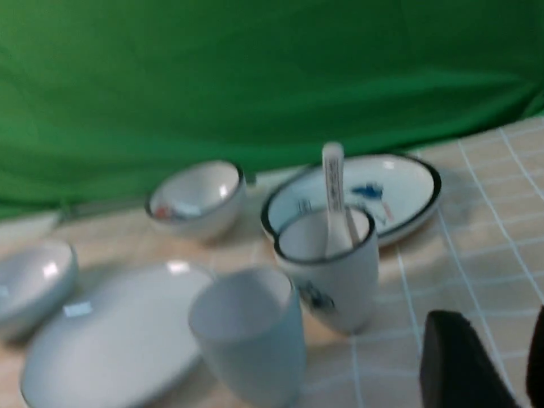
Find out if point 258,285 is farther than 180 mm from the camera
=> yes
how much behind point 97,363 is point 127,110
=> 271 mm
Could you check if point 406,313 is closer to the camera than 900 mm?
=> yes
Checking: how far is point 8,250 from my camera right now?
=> 724 mm
